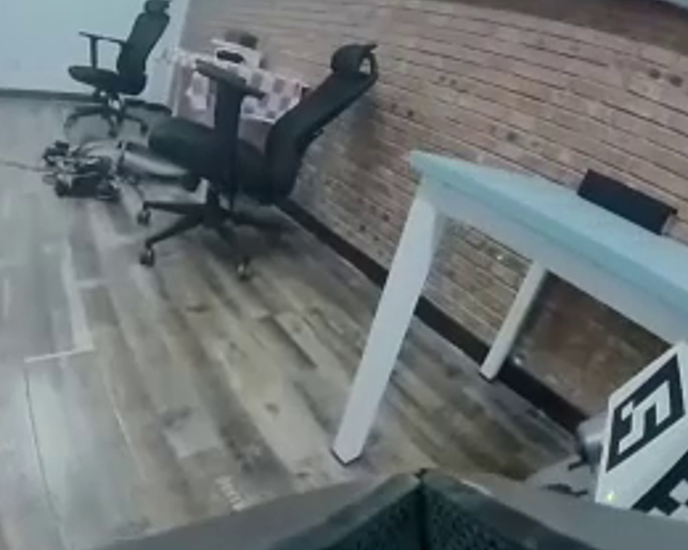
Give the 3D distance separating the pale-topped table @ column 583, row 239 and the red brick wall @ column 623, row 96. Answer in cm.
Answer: 93.1
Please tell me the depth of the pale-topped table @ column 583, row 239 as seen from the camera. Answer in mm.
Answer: 460
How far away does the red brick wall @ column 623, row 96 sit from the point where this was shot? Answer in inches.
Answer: 39.5
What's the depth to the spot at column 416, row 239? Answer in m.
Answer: 0.707
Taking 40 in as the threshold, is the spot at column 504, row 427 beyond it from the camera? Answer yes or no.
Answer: yes
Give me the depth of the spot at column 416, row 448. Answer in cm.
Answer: 105.8
